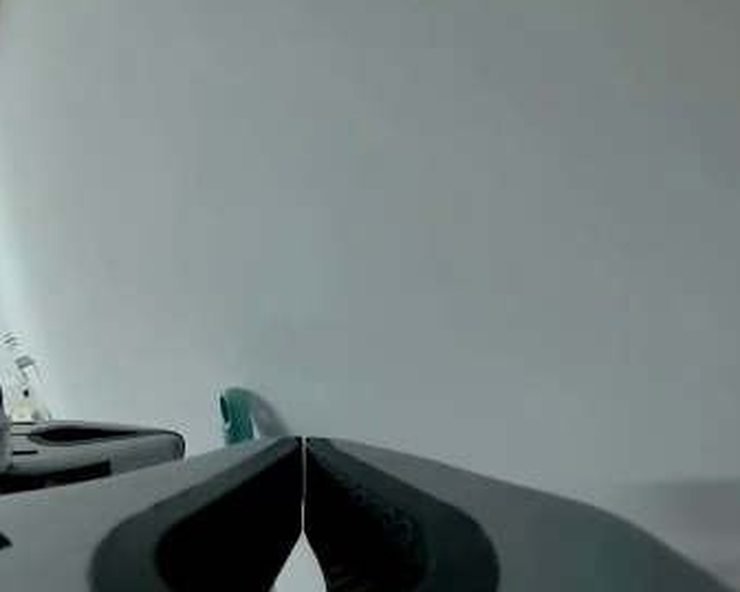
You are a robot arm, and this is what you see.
1. distance the point at <448, 392> and the point at <161, 335>
Measure in inches.
9.9
2. What's the straight distance from the point at <349, 27> over to the point at <86, 291> (inches)?
18.4
3. Tell me the distance from the viewpoint to the point at <448, 392>. Measure in inches.
5.9
